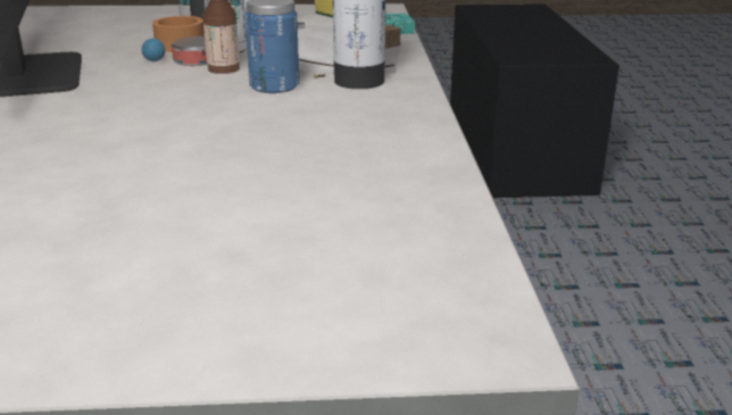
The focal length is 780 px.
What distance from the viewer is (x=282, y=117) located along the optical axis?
46.44 inches

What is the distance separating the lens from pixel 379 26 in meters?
1.266

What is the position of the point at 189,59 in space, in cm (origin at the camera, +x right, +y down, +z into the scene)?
(-32.0, -26.8, 140.5)

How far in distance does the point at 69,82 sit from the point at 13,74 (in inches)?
4.40

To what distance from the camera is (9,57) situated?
4.296 feet

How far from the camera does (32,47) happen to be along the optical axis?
59.94 inches

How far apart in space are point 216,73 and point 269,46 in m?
0.178

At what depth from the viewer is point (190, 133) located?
1.120 meters

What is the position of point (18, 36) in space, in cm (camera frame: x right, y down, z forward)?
(-59.3, -29.1, 132.9)

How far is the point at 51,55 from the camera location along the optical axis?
1.439 m

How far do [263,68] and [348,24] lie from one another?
0.156 meters

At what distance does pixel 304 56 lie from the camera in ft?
4.840

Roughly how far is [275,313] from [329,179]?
296 mm

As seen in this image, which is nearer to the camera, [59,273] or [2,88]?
[59,273]

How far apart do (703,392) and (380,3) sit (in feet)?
3.758

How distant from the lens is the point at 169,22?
5.077 feet

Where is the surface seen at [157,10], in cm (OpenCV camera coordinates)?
(-48.6, -45.8, 180.6)

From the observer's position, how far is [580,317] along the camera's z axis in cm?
198.6

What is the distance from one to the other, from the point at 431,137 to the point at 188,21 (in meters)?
0.686
